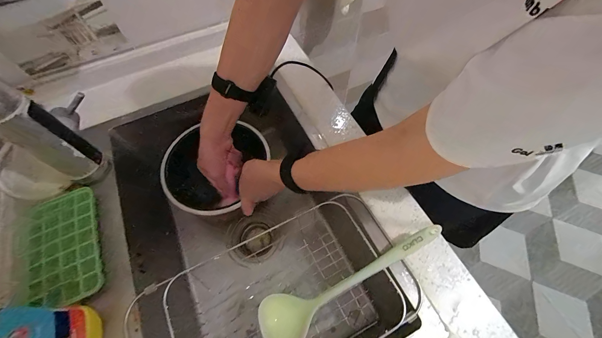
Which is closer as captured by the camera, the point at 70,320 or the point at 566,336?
the point at 70,320

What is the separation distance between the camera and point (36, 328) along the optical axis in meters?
0.272

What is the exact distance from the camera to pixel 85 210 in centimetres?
43.7

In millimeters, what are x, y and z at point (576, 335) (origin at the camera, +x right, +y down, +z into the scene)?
(1072, 651, 1033)

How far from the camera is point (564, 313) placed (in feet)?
3.615

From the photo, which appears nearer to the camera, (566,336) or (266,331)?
(266,331)

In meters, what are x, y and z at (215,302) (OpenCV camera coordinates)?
(-0.174, 0.272, 0.538)

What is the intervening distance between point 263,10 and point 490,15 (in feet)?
0.916

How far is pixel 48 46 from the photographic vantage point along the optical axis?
0.504 metres

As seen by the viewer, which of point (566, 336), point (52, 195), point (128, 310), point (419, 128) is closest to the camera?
point (419, 128)

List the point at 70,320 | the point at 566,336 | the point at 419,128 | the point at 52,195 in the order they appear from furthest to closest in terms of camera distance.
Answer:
the point at 566,336, the point at 52,195, the point at 70,320, the point at 419,128

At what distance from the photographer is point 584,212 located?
135.2 cm

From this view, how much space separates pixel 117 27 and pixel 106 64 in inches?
3.45

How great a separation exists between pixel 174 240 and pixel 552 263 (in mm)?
1565

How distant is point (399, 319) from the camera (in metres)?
0.360

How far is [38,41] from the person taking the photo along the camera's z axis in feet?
1.608

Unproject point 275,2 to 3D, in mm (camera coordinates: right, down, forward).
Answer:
(-33, -221, 352)

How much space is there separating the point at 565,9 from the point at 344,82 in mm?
927

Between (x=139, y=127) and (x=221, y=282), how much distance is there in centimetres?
36.4

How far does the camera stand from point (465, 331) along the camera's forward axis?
0.359 m

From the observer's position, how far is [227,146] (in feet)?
1.623

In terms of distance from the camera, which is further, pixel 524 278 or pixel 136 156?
pixel 524 278
